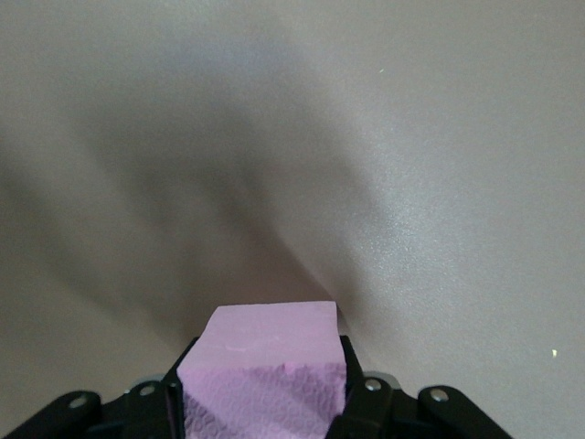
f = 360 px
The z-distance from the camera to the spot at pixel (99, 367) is 18 centimetres.
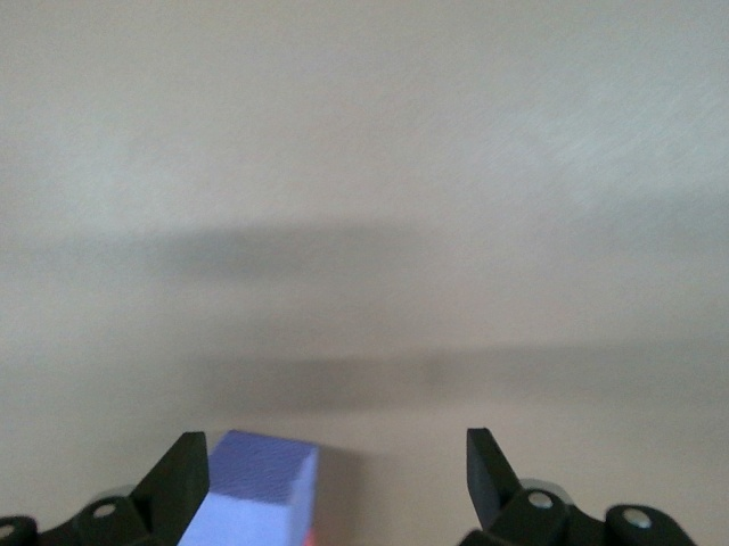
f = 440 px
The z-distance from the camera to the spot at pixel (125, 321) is 28 centimetres.
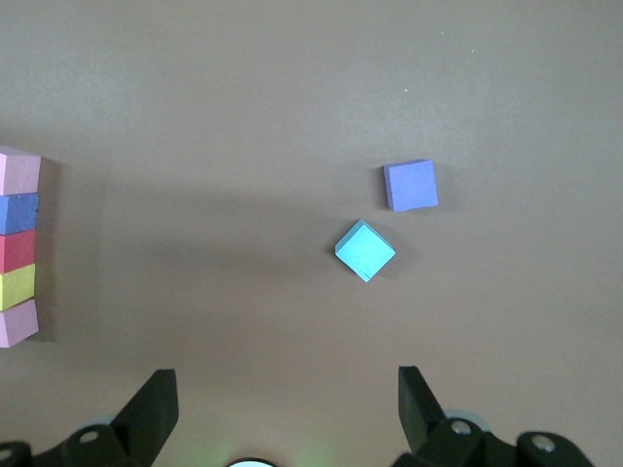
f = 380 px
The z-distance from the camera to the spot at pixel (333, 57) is 53 centimetres.
